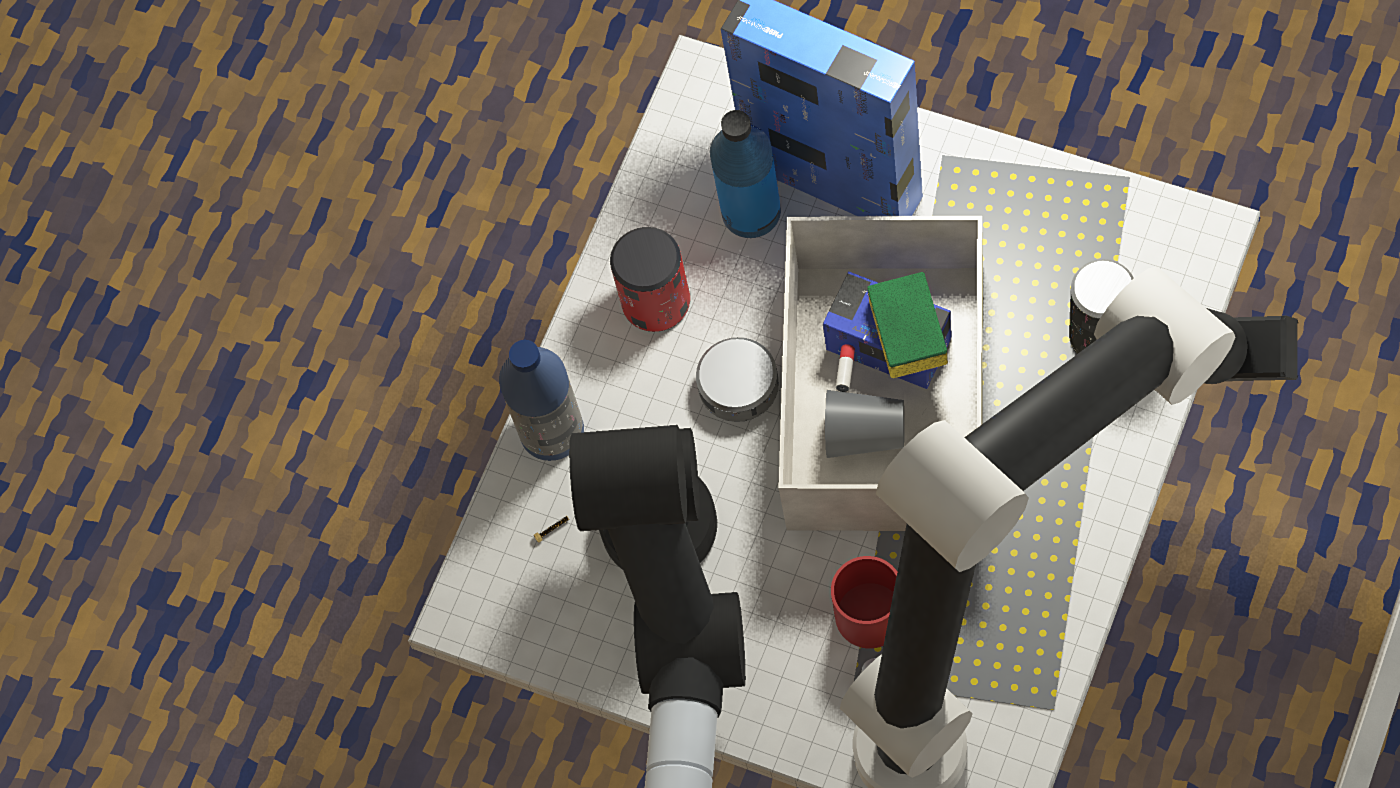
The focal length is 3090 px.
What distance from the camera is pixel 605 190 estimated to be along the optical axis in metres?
4.318

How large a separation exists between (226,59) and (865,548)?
1.679 meters

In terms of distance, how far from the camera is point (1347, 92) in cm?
426.9

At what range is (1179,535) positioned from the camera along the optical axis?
4040mm

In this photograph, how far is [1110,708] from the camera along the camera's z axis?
395.8cm

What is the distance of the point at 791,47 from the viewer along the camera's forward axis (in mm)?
3059

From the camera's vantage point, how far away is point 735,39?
307.9cm

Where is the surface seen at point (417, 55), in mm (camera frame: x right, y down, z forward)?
(-406, -486, 4432)

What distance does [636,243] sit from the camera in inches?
126.05

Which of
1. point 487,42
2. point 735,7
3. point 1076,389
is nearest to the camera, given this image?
point 1076,389

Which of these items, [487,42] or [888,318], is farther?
[487,42]

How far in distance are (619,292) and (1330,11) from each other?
152.3 cm

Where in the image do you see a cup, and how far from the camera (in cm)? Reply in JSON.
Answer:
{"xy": [862, 423], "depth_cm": 314.5}

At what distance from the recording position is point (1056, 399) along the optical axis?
103.91 inches

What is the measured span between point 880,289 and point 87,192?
5.370 feet

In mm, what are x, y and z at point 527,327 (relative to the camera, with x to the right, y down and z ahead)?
(-237, -91, 4247)

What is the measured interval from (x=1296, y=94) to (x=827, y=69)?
4.655 feet

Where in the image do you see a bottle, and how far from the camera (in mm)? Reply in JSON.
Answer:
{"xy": [540, 400], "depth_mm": 3101}

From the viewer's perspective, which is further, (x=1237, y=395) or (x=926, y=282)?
(x=1237, y=395)
